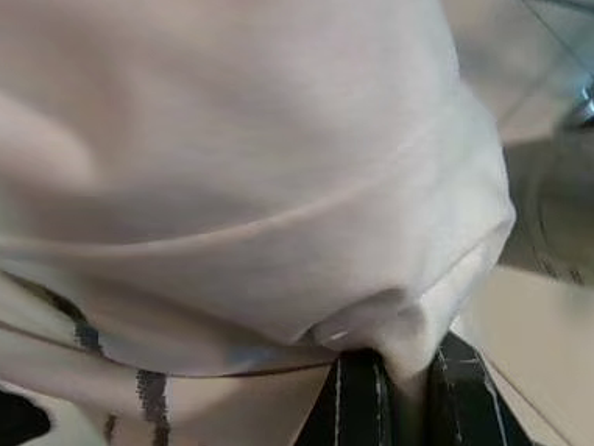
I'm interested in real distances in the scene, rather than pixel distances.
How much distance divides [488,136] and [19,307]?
0.081 meters

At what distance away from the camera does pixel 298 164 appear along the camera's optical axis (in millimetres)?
75

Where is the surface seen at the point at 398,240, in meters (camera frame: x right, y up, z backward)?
(0.013, -0.002, -0.080)

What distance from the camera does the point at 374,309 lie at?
0.083 metres

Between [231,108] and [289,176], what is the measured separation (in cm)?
1.1

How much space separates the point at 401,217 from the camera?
0.257ft

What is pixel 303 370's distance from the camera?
0.312 feet

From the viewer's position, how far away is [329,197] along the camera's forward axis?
0.269 ft

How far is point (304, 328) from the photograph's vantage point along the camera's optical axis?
88mm

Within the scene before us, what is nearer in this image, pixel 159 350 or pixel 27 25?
pixel 27 25

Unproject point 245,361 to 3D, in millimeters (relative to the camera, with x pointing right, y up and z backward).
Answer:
(-8, -21, -97)

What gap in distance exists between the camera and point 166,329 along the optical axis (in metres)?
0.098

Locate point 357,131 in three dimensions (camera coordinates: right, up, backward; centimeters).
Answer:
(0.7, 1.1, -7.6)

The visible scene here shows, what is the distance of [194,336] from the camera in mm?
95

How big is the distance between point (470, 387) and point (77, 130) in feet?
0.187

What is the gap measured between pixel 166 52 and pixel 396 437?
5.7 cm

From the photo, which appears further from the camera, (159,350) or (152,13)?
(159,350)

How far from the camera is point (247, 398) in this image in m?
0.099
